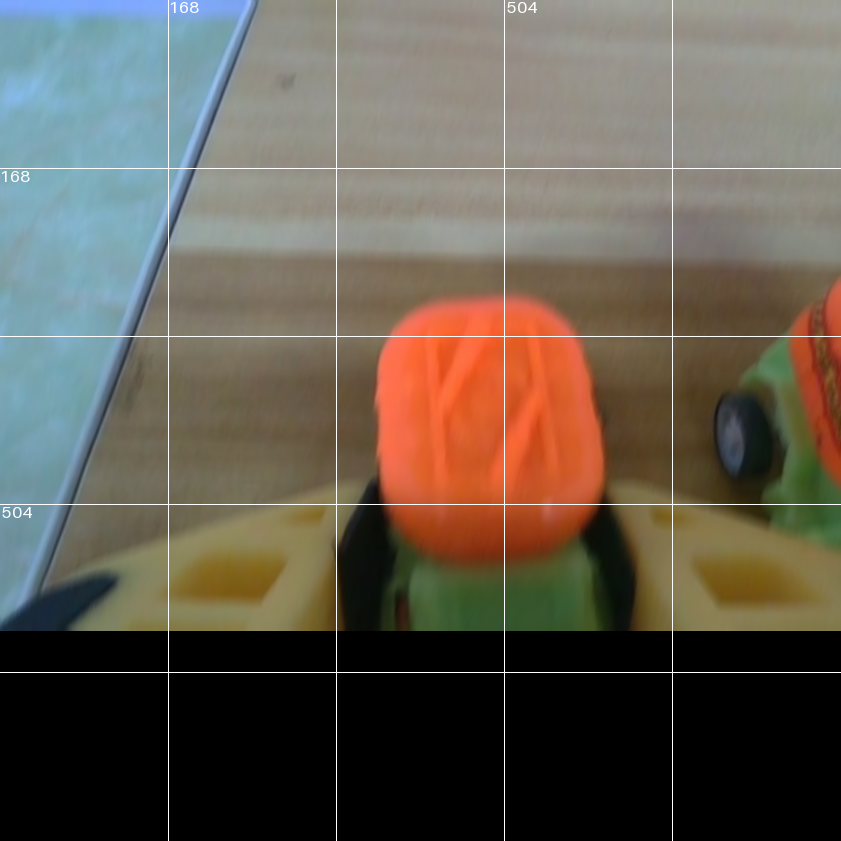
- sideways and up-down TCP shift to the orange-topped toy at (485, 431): Left 0.0 in / up 1.0 in
